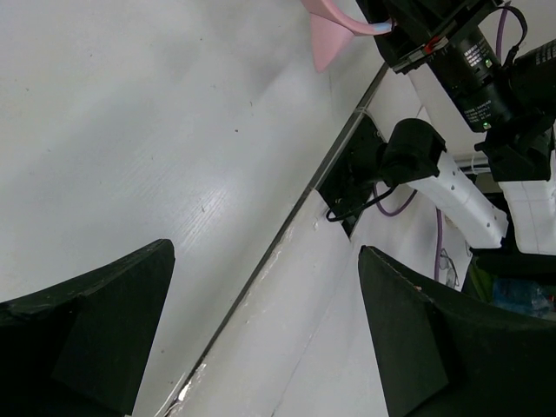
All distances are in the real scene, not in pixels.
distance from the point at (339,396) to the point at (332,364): 6cm
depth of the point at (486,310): 7cm
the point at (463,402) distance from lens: 7cm
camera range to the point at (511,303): 331cm
